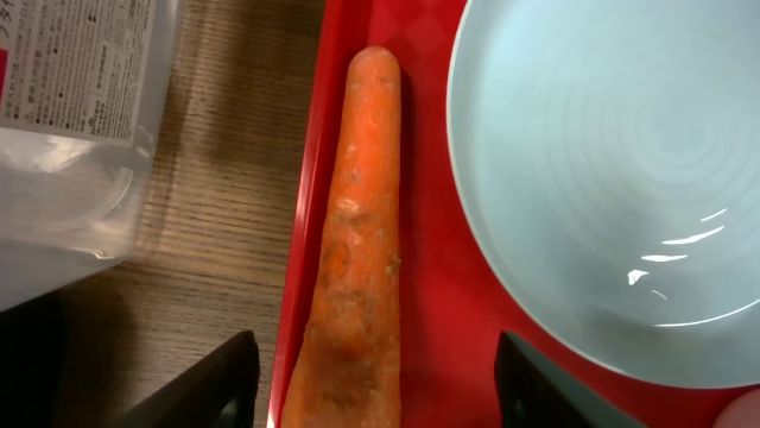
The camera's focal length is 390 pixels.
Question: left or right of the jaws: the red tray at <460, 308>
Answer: right

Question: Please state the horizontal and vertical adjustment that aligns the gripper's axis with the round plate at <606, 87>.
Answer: 8.5 centimeters right and 5.2 centimeters up

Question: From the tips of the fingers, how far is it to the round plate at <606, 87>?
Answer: 12.8 centimeters

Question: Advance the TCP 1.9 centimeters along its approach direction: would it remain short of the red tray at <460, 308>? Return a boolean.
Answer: true

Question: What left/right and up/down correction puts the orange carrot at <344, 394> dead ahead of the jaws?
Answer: 1.0 centimeters left and 2.5 centimeters down

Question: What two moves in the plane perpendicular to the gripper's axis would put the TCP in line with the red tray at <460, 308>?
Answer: 3.1 centimeters right and 2.5 centimeters down

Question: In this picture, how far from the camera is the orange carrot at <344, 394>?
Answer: 11.4 centimeters

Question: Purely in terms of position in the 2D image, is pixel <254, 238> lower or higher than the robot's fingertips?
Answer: higher

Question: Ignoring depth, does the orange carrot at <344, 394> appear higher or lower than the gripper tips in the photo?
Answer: lower

